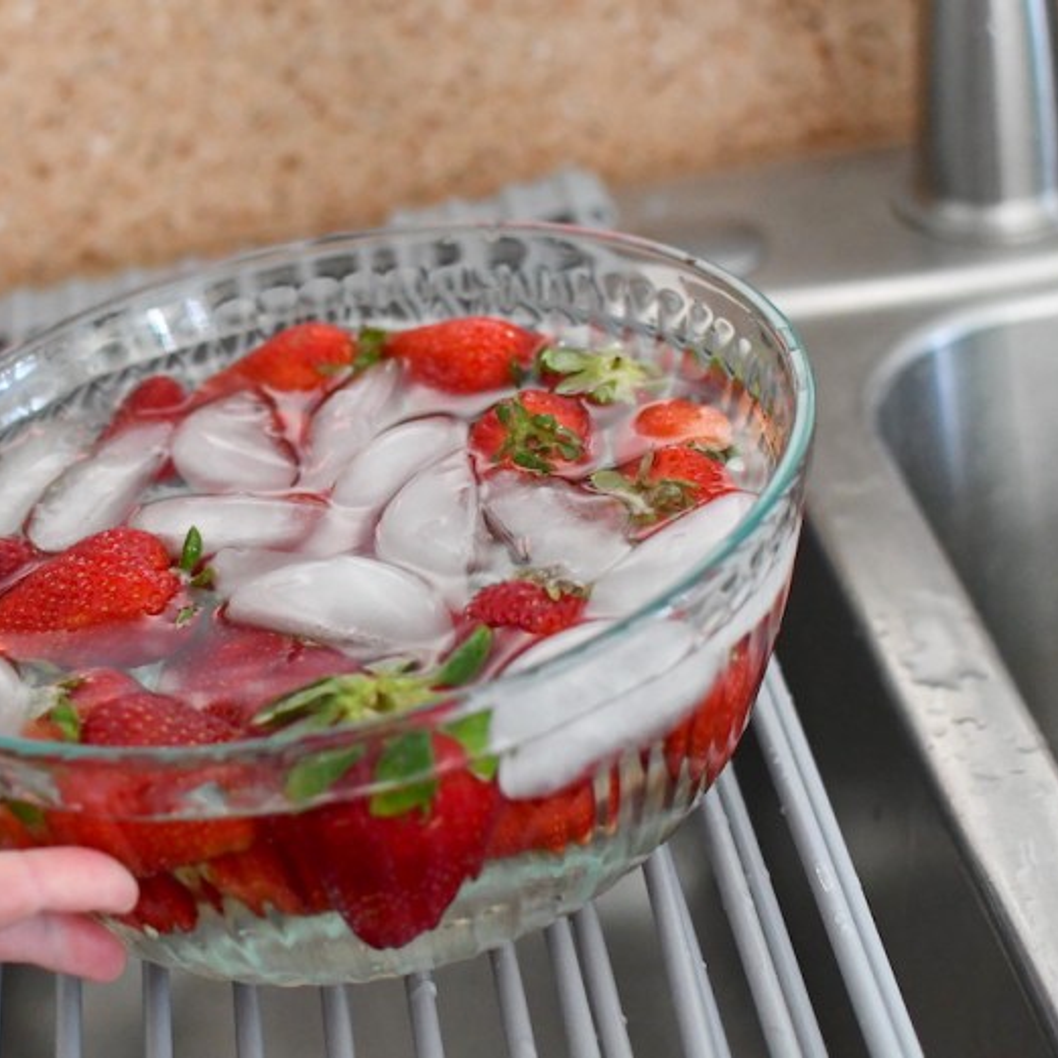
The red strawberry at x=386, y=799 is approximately 43 millimetres in width.
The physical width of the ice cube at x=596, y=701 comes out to 27 millimetres.
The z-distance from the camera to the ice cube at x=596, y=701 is 589 millimetres.
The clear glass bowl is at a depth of 584 millimetres.
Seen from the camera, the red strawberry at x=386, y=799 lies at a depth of 586 millimetres.
